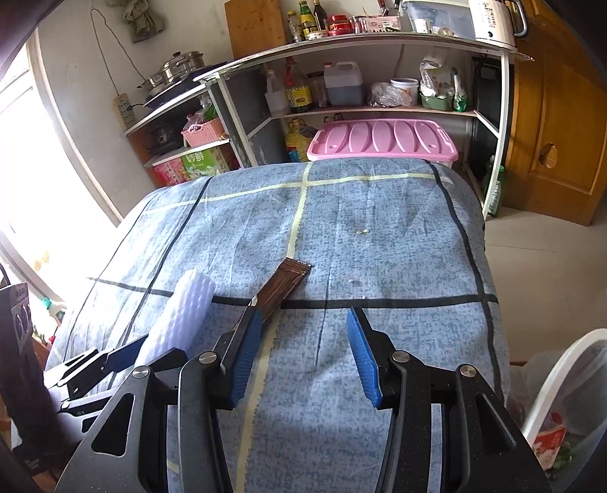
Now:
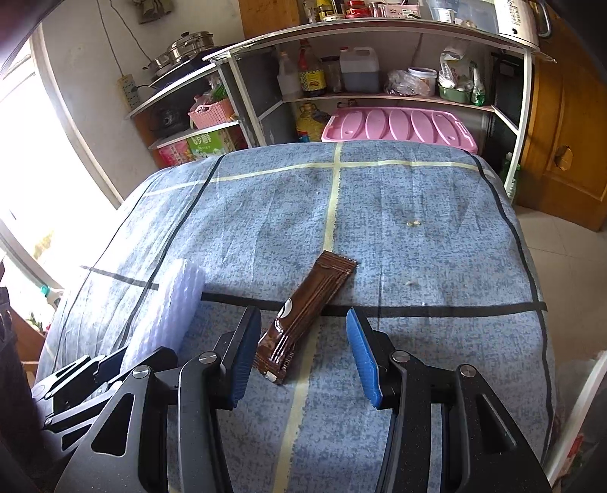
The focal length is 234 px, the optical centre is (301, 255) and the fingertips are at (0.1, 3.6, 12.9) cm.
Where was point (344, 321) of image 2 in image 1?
[298, 313]
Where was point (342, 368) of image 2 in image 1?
[294, 348]
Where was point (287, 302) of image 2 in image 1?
[253, 299]
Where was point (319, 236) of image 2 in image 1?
[284, 246]
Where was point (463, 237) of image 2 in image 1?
[408, 240]
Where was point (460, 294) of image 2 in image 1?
[399, 289]
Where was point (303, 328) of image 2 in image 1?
[265, 318]
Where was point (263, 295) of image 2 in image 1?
[238, 294]
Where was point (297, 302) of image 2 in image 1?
[261, 298]
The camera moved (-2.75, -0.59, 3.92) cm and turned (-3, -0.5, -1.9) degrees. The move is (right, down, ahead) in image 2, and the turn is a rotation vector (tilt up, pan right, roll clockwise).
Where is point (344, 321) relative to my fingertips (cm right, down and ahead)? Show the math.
Same point in image 1: (298, 313)
Lens distortion: small
Corrected for the turn = (298, 313) rotated by (3, 0.5, 1.9) degrees = (298, 300)
Disparity in x = 298 - 344 = -46 px
Pixels from centre = 298 - 301 = -3 px
Depth = (focal length * move right - pixels from centre * move ahead) / disparity = (234 * (-2.75) - (-3) * 3.92) / (-46) = (-643.5 - (-11.76)) / (-46) = -631.74 / (-46) = 13.7 cm
Right of the camera ≈ 2.6 cm
Down from the camera ≈ 4.1 cm
From the fingertips = (right, down, depth) - fingertips = (2.6, 4.1, 13.7) - (0.1, 3.6, 12.9) = (2.5, 0.5, 0.8) cm
If I closed now, would that point be between the fingertips? maybe
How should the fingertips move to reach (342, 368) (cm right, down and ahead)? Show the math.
Same point in image 1: (294, 348)
Lens distortion: too large to triangulate
Estimated depth ≈ 11.4 cm
Right of the camera ≈ 2.2 cm
Down from the camera ≈ 6.1 cm
From the fingertips = (right, down, depth) - fingertips = (2.2, 6.1, 11.4) - (0.1, 3.6, 12.9) = (2.1, 2.5, -1.5) cm
If I closed now, would that point be between the fingertips? no
